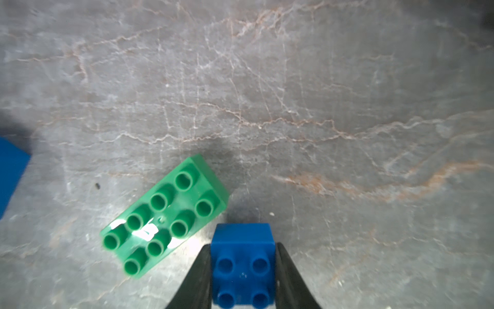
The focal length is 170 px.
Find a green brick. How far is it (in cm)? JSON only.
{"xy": [187, 198], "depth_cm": 8.8}
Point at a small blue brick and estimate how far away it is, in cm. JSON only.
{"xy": [242, 243], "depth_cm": 8.5}
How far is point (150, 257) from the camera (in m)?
0.091
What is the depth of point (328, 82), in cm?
10.2
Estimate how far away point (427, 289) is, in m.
0.112
